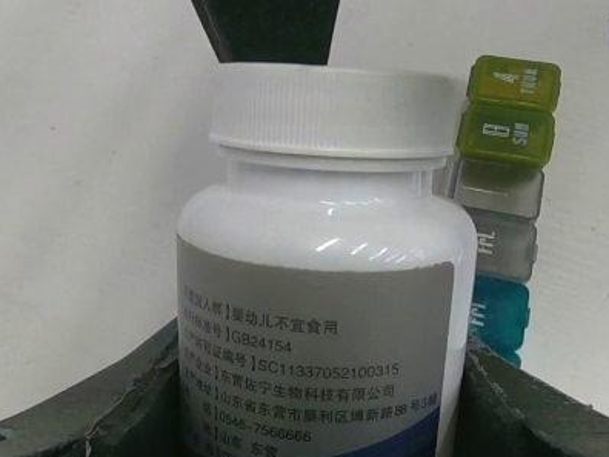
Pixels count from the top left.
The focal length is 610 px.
Q1. I want to know how far point (x=528, y=320) is from the camera.
A1. about 23.5 centimeters

Q2. Find the distance between the strip at (x=503, y=185) and the camera.
A2. about 26.7 centimeters

Q3. Could you estimate how far the white-capped bottle at (x=319, y=323) is from the camera?
A3. about 8.1 centimeters

Q4. Which is more close to camera, point (x=246, y=16) or point (x=508, y=343)?
A4. point (x=246, y=16)

Q5. How far away does point (x=448, y=274) sit from the point where this was shot?
A5. about 8.6 centimeters

Q6. Estimate depth: point (x=11, y=240).
A6. about 30.8 centimeters

Q7. Please estimate how far the strip at (x=503, y=185) lies from the white-capped bottle at (x=319, y=323).
A7. about 20.7 centimeters

